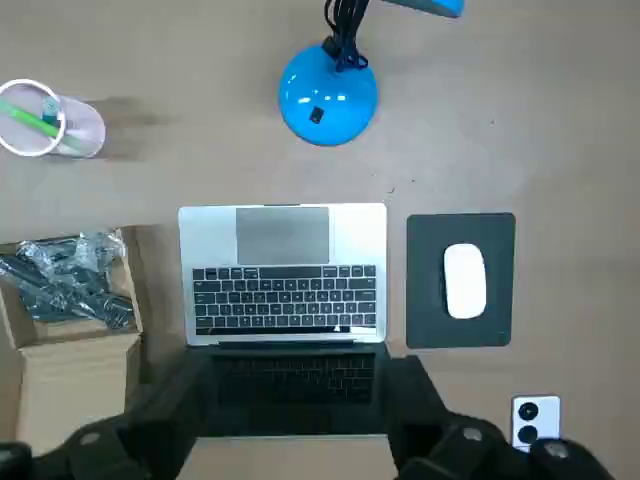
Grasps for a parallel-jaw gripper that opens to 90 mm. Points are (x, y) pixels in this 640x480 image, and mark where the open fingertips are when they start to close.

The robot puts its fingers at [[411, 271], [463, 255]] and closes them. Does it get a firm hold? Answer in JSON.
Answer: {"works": false, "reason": "finger_hits_object"}

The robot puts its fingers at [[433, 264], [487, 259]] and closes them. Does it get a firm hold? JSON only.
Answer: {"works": true}

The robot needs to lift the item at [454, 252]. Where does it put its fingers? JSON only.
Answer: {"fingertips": [[436, 282], [487, 277]]}

